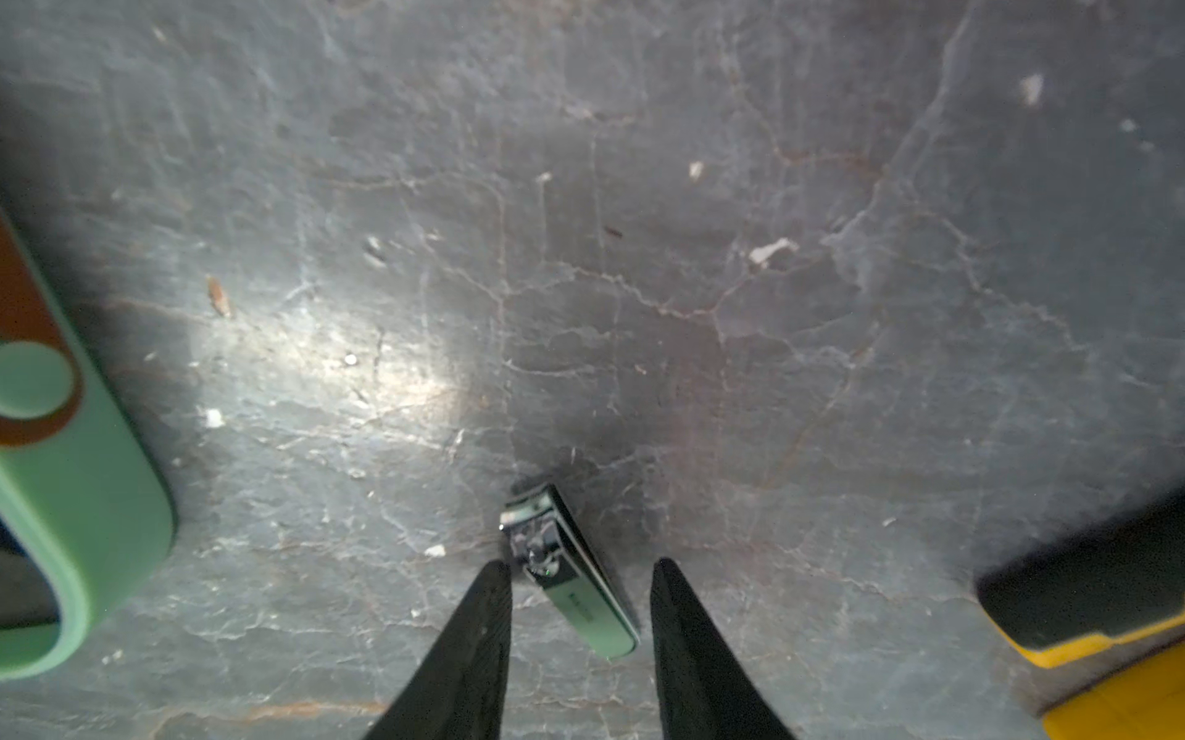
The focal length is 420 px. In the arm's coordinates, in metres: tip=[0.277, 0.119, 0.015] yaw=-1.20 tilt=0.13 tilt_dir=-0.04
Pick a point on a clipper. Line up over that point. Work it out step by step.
Clipper: pixel (571, 580)
Spot straight below the gripper: (585, 593)
Gap right in the picture ≈ -0.003 m
Gap up in the picture ≈ 0.004 m
Picture right, in the arm's axes = (cos(yaw), sin(yaw)) = (cos(-1.20), sin(-1.20)) = (0.362, -0.932)
Picture up, in the arm's axes = (-sin(yaw), cos(yaw)) = (0.932, 0.362)
Move = gap right * picture right + gap up * picture up = -0.003 * (0.362, -0.932) + 0.004 * (0.932, 0.362) = (0.003, 0.004) m
Target = tip + move = (0.277, 0.119) + (0.003, 0.004) = (0.280, 0.123) m
Length of the move = sqrt(0.003^2 + 0.004^2) = 0.005 m
Lined up before the move (within 0.02 m)? 0.005 < 0.02, so yes
